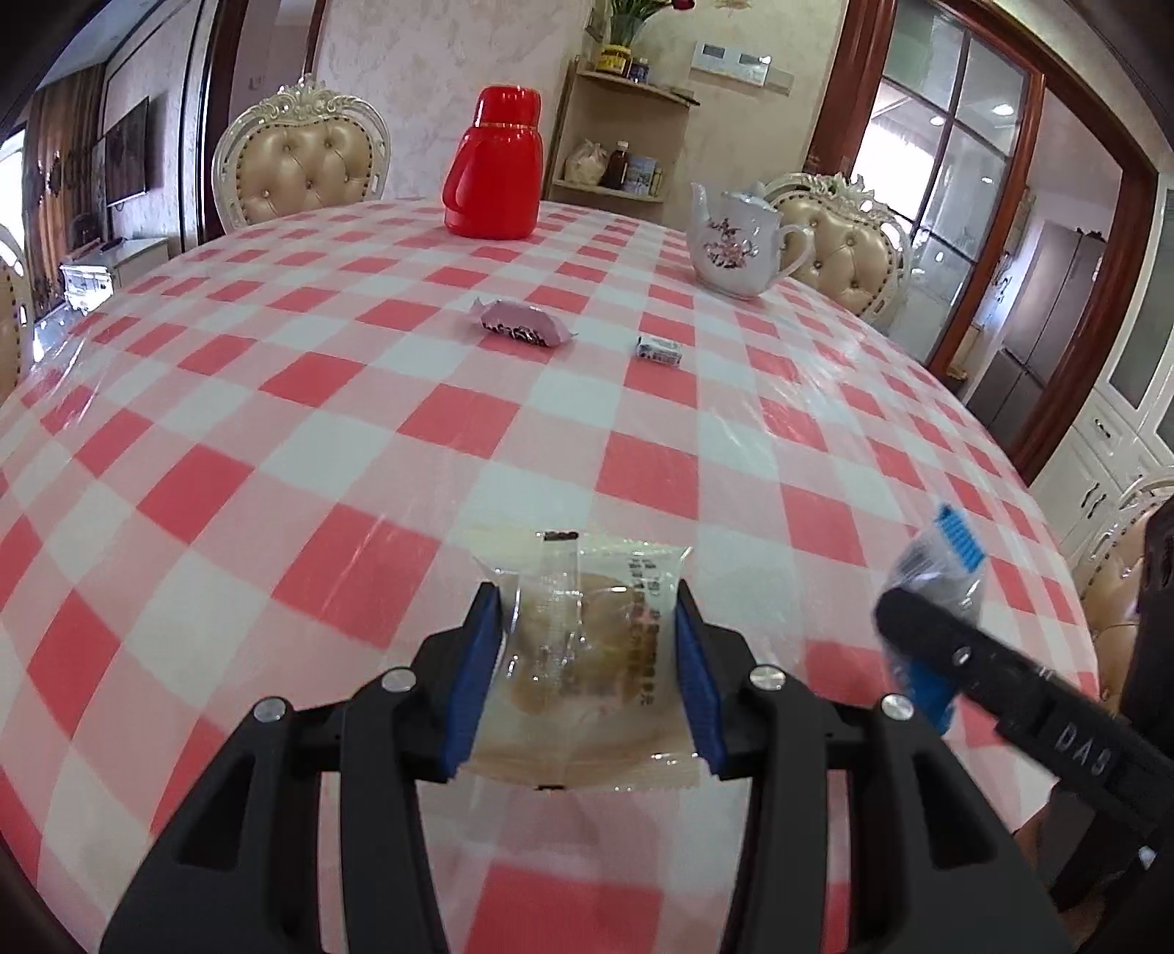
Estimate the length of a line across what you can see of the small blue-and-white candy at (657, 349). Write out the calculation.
Physical size ≈ 3.8 cm
Opposite edges: (636, 344), (681, 356)
Size in the image = √((681 - 636)² + (356 - 344)²) = 47 px
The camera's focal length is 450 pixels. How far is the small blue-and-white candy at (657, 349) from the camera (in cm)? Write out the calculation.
Depth = focal length × physical size / size in the image = 450 × 3.8 / 47 = 36.4 cm
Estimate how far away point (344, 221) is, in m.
0.576
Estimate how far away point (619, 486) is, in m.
0.233
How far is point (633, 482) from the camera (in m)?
0.237
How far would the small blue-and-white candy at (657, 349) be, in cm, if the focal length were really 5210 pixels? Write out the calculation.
Depth = focal length × physical size / size in the image = 5210 × 3.8 / 47 = 421.2 cm
